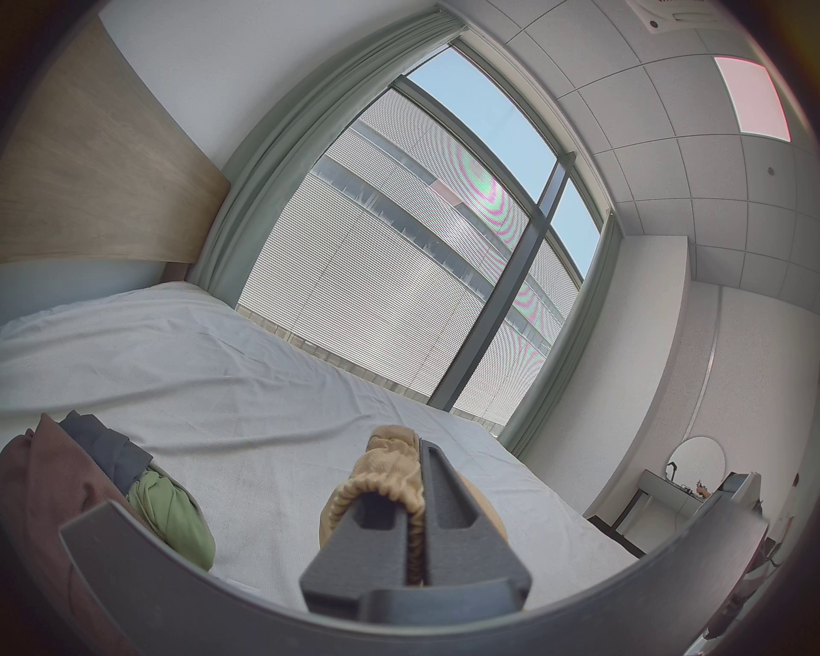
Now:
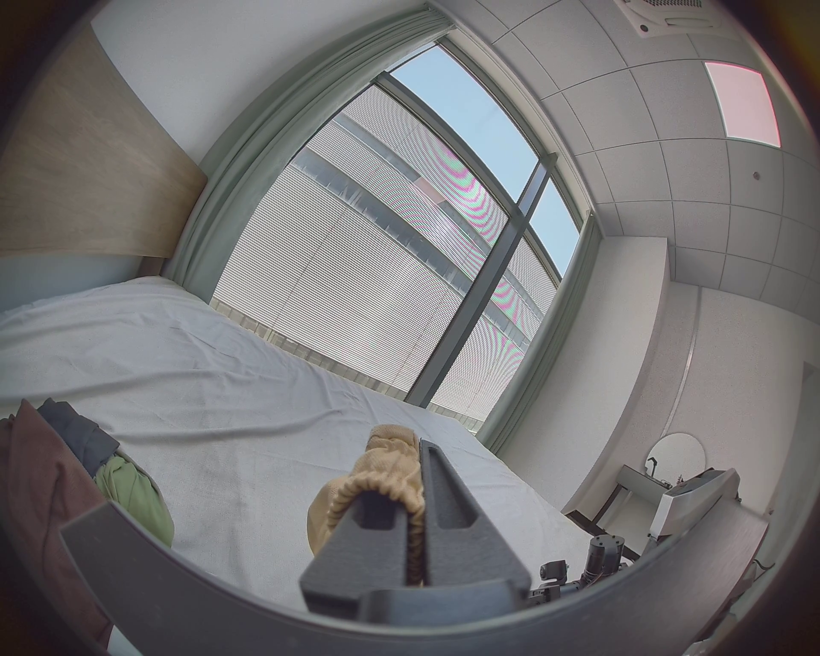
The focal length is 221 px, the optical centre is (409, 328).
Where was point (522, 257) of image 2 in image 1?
[543, 258]
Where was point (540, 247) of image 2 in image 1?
[562, 249]
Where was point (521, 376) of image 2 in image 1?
[544, 379]
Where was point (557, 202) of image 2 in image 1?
[577, 202]
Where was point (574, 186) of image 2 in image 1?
[593, 185]
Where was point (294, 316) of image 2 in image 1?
[320, 321]
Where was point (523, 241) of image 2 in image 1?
[544, 243]
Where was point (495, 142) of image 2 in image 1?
[513, 143]
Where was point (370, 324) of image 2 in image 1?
[394, 328]
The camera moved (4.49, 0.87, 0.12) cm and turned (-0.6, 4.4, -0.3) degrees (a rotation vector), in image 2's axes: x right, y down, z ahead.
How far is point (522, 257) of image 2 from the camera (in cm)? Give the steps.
Same point in image 1: (543, 258)
Lens distortion: too large to triangulate
Depth ≈ 170.5 cm
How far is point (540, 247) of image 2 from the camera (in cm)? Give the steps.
Same point in image 1: (562, 249)
Lens distortion: too large to triangulate
Depth ≈ 172.2 cm
